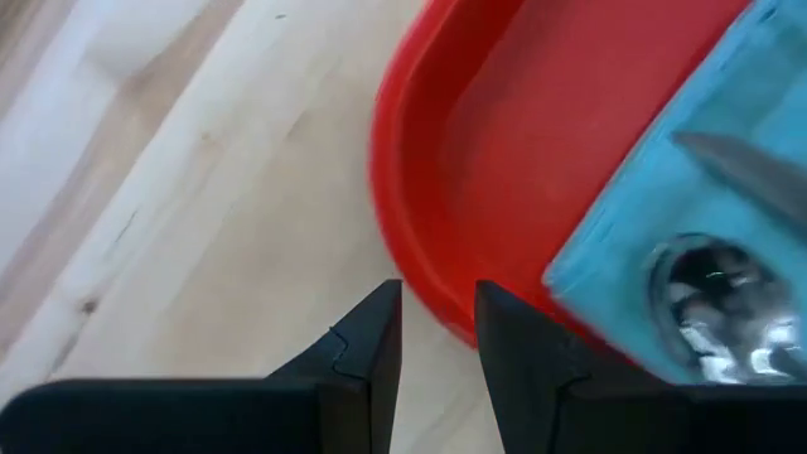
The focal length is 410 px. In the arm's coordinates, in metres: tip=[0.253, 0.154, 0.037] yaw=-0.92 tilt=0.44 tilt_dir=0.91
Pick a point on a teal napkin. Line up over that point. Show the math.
Teal napkin: at (740, 98)
Spot straight below the gripper: (446, 296)
Error right in the image ≈ 0.086 m
Error up in the image ≈ 0.057 m
Image right, in the arm's axes = (cos(yaw), sin(yaw)) = (cos(-0.92), sin(-0.92)) = (0.606, -0.796)
Image up, in the arm's axes = (-sin(yaw), cos(yaw)) = (0.796, 0.606)
Move = error right × image right + error up × image up = 0.086 × (0.606, -0.796) + 0.057 × (0.796, 0.606) = (0.097, -0.034) m
New position = tip + move = (0.253, 0.154) + (0.097, -0.034) = (0.350, 0.120) m
Length of the move = √(0.097² + (-0.034)²) = 0.103 m
Lined up to begin with (within 0.02 m)? 0.103 ≥ 0.02, so no
